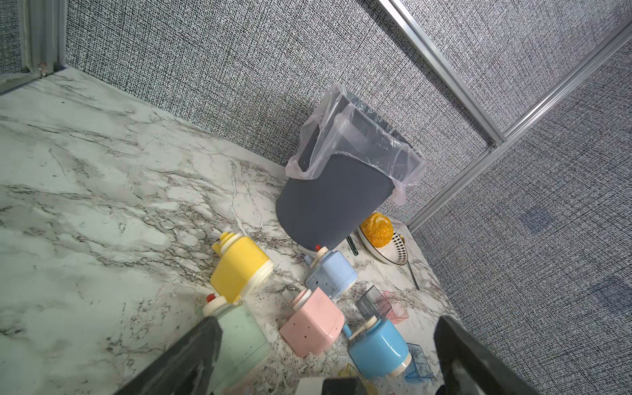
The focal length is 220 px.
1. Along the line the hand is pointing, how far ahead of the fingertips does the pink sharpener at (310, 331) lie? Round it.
13cm
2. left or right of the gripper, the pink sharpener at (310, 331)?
left
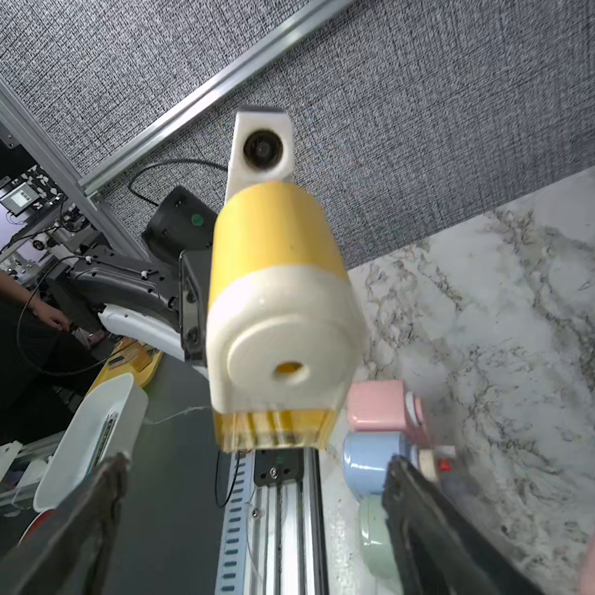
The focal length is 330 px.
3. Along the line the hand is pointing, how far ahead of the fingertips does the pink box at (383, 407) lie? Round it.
20cm
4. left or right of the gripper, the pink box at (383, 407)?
right
